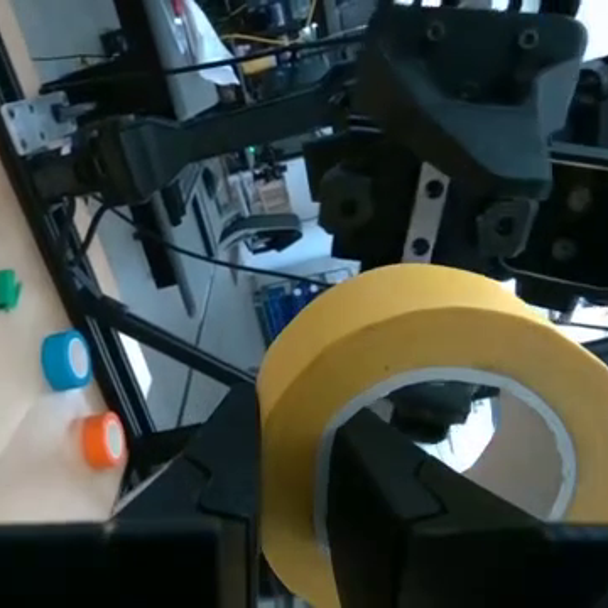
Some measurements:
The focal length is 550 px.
farther from viewpoint the large yellow tape roll at pixel [418, 323] vs the blue tape roll at pixel [65, 348] = blue tape roll
object width the blue tape roll at pixel [65, 348] (cm) = 4.8
